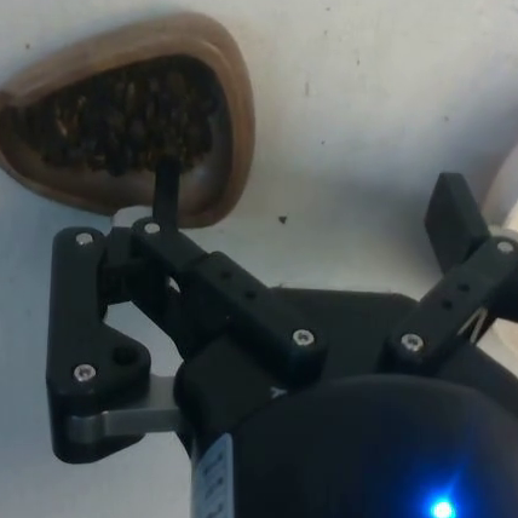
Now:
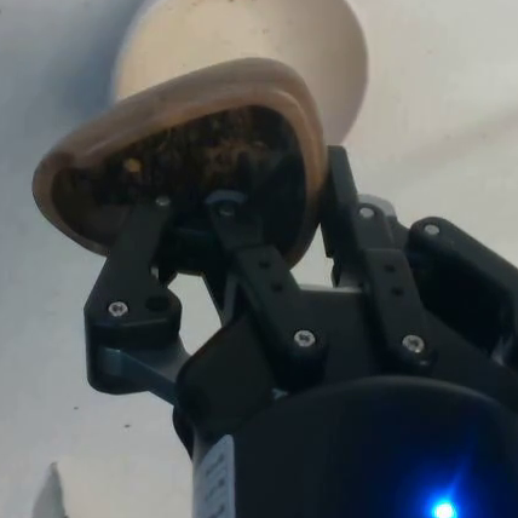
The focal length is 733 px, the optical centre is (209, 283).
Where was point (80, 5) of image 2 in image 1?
[442, 121]
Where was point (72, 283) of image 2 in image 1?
hidden
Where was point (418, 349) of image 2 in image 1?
moved
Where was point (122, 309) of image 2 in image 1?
moved
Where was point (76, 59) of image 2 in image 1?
[419, 182]
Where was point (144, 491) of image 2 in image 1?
out of view
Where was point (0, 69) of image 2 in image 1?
[327, 188]
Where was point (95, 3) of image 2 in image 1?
[461, 119]
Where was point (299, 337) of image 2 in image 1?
moved
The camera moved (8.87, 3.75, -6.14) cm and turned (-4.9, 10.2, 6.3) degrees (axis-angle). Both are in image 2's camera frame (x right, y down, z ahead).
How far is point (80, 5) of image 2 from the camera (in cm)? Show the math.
Match in image 1: (442, 121)
Lens distortion: small
Corrected for the turn = (442, 121) rotated by (4.9, -10.2, -6.3) degrees = (287, 44)
Shift in x = 287 - 80 = 207 px
Pixels from centre = 287 - 209 = 78 px
Depth = (focal length * move right - pixels from centre * move ahead) / shift = (733 * 8.87 - 78 * (-6.14)) / 207 = (6501.71 - (-478.92)) / 207 = 6980.63 / 207 = 33.7 cm
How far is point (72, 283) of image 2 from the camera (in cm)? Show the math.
Match in image 1: hidden, so can't triangulate
Depth by eye ≈ 44.9 cm
